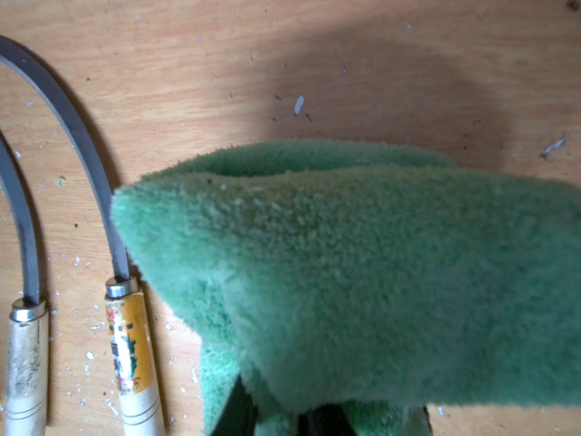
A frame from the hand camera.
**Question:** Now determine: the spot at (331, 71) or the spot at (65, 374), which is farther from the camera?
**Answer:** the spot at (65, 374)

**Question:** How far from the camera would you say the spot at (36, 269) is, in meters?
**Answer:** 0.160 meters

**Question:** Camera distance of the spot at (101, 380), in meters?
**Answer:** 0.187 meters

